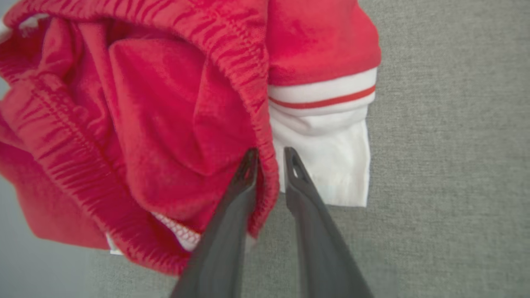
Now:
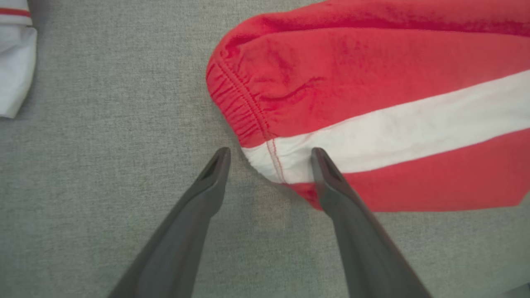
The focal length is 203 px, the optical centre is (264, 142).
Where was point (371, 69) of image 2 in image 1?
out of view
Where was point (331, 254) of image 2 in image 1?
out of view
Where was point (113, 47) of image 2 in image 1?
[464, 123]
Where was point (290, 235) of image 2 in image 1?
out of view
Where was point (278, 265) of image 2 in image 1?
out of view
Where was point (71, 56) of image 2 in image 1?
[409, 130]
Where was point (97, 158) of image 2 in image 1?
[456, 262]
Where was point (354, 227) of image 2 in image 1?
on the gripper
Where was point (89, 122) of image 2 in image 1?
[444, 216]
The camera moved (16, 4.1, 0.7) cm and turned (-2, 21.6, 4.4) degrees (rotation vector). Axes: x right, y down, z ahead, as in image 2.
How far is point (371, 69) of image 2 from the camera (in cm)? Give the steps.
In image 1: out of view, so can't triangulate
Depth by eye: about 11.8 cm
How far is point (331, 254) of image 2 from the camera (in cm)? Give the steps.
In image 1: out of view, so can't triangulate
Depth by eye: about 13.4 cm
